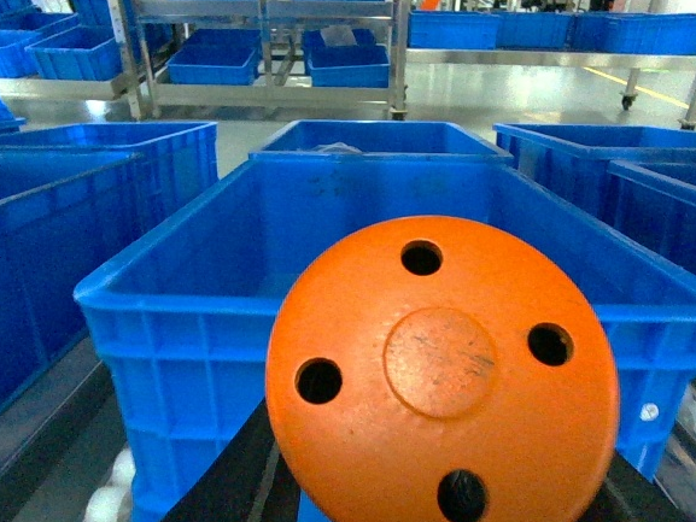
(1) Any idea how far the blue crate @ (176, 321) is from the orange cap @ (439, 375)? (in centimetres) Roughly is fine.
Solution: About 19 cm, straight-line.
(2) the depth at pixel (135, 345)? (in centimetres) Roughly is fine.
Solution: 23 cm or so.
(3) Pixel (562, 349) from pixel (135, 345), distance? (in centimetres) Roughly is fine.
Solution: Approximately 22 cm.
